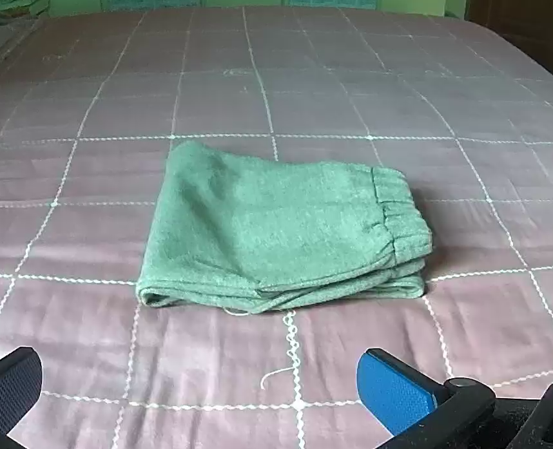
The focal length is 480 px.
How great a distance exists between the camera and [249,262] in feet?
1.758

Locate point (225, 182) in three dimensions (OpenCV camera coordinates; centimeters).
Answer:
(-6.7, -5.5, 62.7)

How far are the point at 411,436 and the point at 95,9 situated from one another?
6.946 feet

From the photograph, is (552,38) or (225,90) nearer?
(225,90)

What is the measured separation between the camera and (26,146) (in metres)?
0.725

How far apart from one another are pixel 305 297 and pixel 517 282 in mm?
296

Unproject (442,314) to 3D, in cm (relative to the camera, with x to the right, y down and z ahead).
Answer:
(19.4, 10.2, 52.4)

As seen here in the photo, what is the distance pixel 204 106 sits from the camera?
857 millimetres

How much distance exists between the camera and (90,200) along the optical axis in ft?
2.068

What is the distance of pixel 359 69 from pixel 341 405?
812 millimetres

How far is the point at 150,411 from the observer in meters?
0.400

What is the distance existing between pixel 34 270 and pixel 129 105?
0.438 m

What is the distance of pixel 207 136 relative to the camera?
2.529 feet

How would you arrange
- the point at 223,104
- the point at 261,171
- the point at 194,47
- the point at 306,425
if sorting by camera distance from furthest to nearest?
the point at 194,47 → the point at 223,104 → the point at 261,171 → the point at 306,425

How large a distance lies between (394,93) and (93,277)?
0.718m

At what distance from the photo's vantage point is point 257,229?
1.887ft

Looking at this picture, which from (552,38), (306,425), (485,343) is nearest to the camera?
(306,425)

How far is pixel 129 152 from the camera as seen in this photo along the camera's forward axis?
723mm

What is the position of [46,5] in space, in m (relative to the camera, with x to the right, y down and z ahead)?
(-0.915, -0.918, 1.657)

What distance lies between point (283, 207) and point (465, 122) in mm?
500

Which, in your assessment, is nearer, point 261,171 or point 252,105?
point 261,171

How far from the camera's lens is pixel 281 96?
2.968 feet
